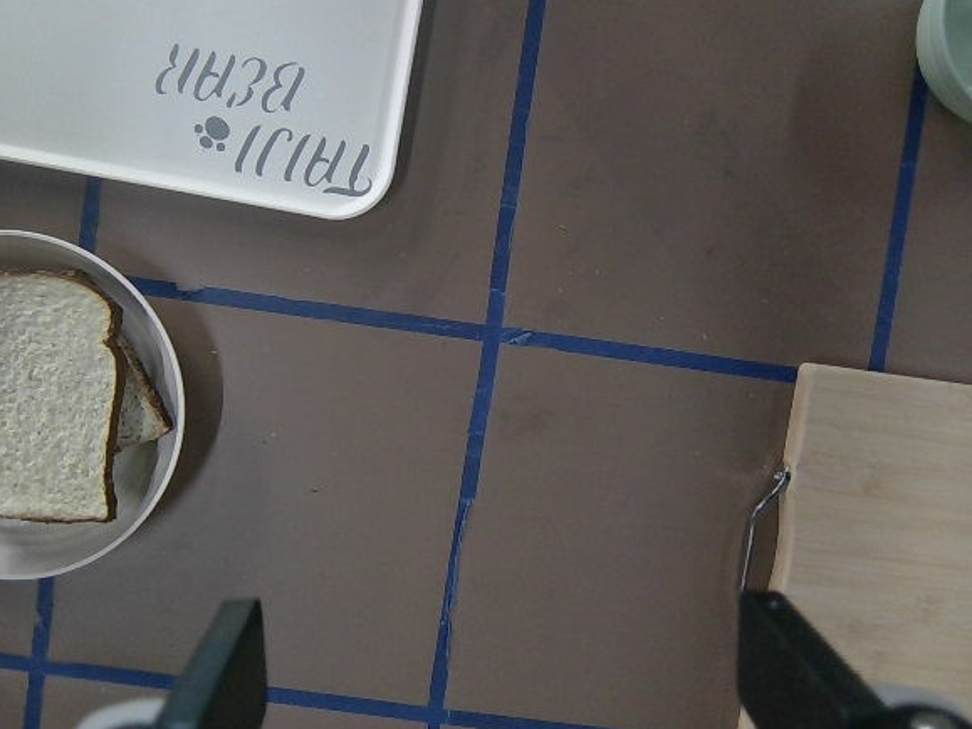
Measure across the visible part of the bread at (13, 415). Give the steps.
True span: about 13.3 cm
Endpoints: (7, 516), (22, 272)
Span in the image = sqrt((22 - 7)^2 + (516 - 272)^2) = 244 px
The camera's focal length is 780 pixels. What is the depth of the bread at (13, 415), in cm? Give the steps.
Distance from the camera = focal length * true span / span in the image = 780 * 13.3 / 244 = 42.5 cm
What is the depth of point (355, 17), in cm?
45.4
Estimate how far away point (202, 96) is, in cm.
45.4
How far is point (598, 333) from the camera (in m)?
0.469
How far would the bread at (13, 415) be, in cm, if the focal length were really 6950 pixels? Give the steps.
Distance from the camera = focal length * true span / span in the image = 6950 * 13.3 / 244 = 378.8 cm
